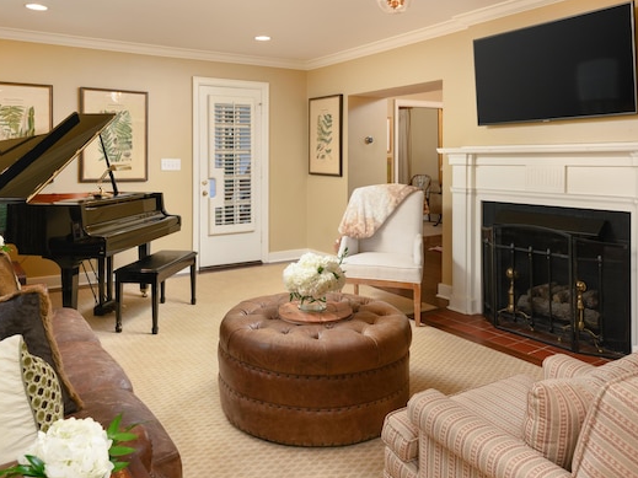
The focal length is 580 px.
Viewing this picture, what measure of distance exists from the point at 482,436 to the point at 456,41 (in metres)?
4.17

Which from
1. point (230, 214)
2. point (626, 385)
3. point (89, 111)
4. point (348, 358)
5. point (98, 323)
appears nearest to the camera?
point (626, 385)

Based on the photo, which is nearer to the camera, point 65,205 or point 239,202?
point 65,205

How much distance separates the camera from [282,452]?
2.55 meters

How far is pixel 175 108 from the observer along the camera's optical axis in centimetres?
624

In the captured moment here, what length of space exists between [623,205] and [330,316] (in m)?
2.16

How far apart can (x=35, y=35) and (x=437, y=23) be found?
370cm

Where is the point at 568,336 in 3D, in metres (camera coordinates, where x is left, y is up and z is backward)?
(-1.74, -0.68, -4.11)

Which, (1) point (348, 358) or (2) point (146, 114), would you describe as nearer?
(1) point (348, 358)

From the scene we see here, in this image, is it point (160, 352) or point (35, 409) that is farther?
point (160, 352)

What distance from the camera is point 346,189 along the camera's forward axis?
6.73 metres

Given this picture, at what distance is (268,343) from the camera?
8.38 ft

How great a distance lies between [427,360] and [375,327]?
117 cm

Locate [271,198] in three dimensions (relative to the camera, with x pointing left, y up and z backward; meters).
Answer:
(0.59, 0.50, -7.06)

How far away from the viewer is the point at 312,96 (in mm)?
7113

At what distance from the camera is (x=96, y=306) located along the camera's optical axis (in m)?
4.82

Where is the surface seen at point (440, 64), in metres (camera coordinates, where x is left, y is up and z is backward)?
(-1.09, 1.57, -5.21)

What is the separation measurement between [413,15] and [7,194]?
3459mm

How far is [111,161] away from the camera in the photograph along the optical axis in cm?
585

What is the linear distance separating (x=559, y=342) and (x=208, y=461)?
2.72 m

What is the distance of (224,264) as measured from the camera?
6.82 metres

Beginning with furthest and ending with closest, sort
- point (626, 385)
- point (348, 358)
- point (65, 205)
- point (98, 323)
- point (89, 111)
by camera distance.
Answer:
point (89, 111) > point (98, 323) > point (65, 205) > point (348, 358) > point (626, 385)

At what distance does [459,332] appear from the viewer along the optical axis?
441 cm
